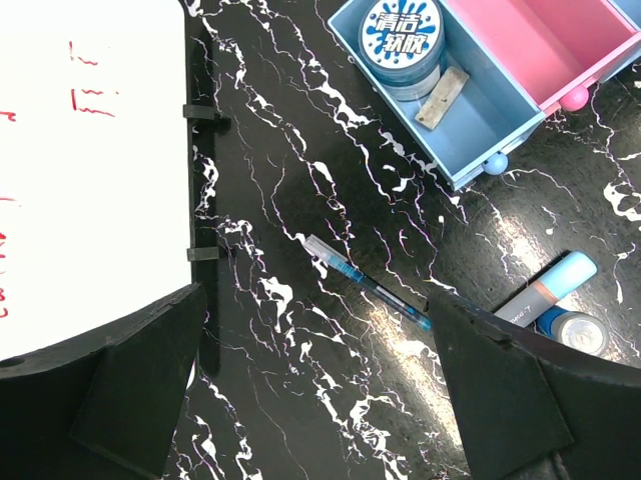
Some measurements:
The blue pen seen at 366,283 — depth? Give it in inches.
14.5
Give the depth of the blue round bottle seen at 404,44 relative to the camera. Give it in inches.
11.5
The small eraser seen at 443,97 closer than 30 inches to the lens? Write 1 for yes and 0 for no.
1
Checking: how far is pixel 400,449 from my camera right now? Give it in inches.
14.4
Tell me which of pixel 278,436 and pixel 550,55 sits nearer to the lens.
pixel 550,55
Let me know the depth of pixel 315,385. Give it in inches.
15.3
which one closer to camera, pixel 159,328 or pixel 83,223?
pixel 159,328
